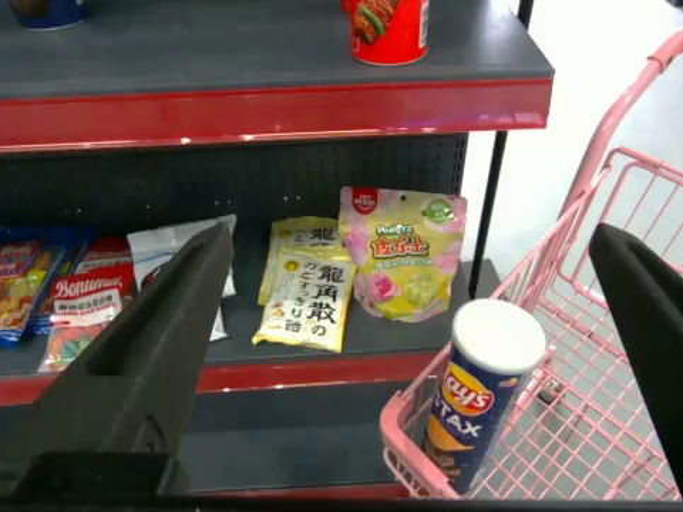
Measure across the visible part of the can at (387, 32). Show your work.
Real size ≈ 6.2 cm
Opposite edges: (352, 32), (427, 32)
Size in pixels = 427 - 352 = 75 px
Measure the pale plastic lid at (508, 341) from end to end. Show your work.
Real size ≈ 6.5 cm
Opposite edges: (455, 315), (541, 358)
Size in pixels = √((541 - 455)² + (358 - 315)²) = 96 px
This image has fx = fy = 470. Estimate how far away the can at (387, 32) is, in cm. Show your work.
Distance from the camera = focal length × real size / size in pixels = 470 × 6.2 / 75 = 38.9 cm
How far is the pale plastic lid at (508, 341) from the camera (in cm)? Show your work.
Distance from the camera = focal length × real size / size in pixels = 470 × 6.5 / 96 = 31.8 cm
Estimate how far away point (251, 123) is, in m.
0.380
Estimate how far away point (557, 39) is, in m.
2.645
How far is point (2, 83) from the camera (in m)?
0.389
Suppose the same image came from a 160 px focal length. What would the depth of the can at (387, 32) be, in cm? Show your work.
Distance from the camera = focal length × real size / size in pixels = 160 × 6.2 / 75 = 13.2 cm
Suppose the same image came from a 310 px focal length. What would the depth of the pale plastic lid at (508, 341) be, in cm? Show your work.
Distance from the camera = focal length × real size / size in pixels = 310 × 6.5 / 96 = 21.0 cm
